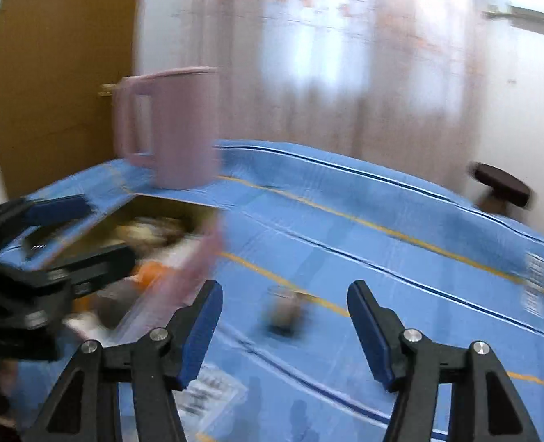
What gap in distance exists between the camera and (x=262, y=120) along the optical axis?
3.472 ft

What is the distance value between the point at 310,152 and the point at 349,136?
97.3 centimetres

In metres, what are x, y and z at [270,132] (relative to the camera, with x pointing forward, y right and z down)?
(1.078, -0.010, -0.394)

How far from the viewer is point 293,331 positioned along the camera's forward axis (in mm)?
198

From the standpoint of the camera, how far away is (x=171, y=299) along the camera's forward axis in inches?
7.39

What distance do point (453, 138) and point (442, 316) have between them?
203.8cm

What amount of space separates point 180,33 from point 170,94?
0.63m

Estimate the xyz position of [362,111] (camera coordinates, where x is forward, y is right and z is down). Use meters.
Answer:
(1.234, 0.492, -0.604)

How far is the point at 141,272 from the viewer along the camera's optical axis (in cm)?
20.6

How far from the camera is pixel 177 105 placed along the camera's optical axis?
36.1 cm

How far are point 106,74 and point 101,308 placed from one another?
3.470ft

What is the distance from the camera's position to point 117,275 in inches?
4.05

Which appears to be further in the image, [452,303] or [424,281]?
[424,281]

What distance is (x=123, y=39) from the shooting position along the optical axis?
0.70m

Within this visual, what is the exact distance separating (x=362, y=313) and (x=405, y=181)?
0.32 meters

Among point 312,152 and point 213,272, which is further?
point 312,152

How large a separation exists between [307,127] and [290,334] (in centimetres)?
116.6

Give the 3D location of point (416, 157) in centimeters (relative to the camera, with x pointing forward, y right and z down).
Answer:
(152.5, 101.4, -44.8)

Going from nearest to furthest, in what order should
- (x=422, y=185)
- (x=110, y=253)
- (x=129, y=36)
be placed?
(x=110, y=253) → (x=422, y=185) → (x=129, y=36)

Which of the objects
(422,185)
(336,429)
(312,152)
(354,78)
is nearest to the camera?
(336,429)

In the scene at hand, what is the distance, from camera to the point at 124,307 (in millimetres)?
163

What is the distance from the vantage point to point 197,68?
33.9cm

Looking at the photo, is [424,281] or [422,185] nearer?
[424,281]
